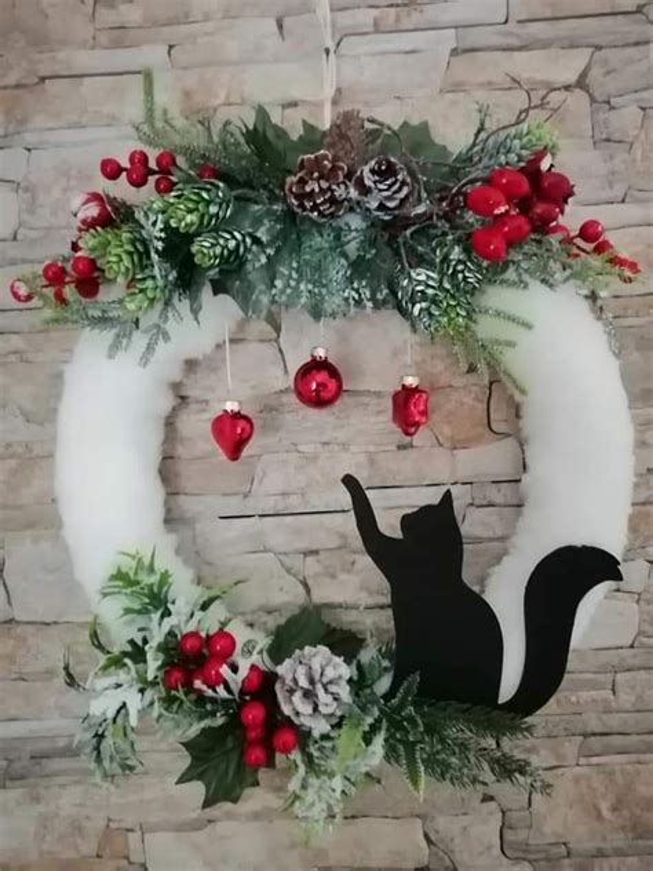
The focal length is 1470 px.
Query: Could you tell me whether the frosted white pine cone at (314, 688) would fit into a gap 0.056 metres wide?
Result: Yep
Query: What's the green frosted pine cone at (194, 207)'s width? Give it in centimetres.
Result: 2.7 centimetres
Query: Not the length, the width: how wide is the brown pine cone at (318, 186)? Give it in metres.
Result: 0.039 metres
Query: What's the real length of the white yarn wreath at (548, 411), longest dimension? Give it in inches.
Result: 13.9 inches
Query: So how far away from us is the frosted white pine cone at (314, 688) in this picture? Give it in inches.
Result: 34.2 inches
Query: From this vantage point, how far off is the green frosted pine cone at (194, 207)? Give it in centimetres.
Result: 84.3 centimetres
